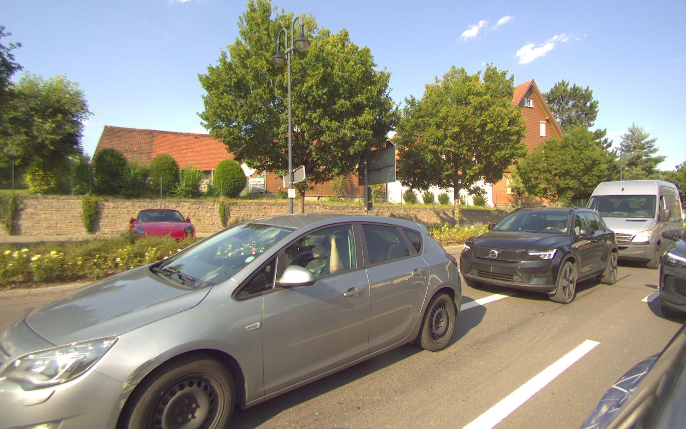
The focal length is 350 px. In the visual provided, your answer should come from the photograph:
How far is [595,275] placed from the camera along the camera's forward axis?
6.87 m

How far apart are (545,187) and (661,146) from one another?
29817mm

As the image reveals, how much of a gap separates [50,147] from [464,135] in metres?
20.2

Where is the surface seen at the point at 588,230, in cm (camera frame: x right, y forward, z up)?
(457, 648, -35)

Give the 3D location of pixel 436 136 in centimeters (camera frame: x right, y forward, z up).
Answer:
(454, 1647, 329)

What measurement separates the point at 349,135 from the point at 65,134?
665 inches

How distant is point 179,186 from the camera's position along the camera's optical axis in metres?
21.2

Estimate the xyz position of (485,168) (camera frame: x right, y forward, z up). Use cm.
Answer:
(802, 1939, 222)

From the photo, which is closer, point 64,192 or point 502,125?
point 502,125

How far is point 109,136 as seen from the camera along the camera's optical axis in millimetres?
38015

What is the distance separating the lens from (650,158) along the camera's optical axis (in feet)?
133

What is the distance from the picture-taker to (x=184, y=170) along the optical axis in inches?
850

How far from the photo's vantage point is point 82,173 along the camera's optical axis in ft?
64.1

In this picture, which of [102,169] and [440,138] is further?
[102,169]

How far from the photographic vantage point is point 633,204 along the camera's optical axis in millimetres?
11555

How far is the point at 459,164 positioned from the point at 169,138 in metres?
34.9

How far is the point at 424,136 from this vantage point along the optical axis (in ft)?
56.3

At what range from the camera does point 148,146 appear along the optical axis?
38115 mm

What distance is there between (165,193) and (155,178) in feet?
3.28

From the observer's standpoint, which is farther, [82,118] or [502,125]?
[82,118]

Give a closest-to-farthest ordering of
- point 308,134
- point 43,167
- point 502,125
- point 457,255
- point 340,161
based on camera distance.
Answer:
1. point 457,255
2. point 308,134
3. point 340,161
4. point 502,125
5. point 43,167

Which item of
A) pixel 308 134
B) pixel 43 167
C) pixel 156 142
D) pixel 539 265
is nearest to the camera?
pixel 539 265

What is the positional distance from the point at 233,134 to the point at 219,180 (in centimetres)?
1048
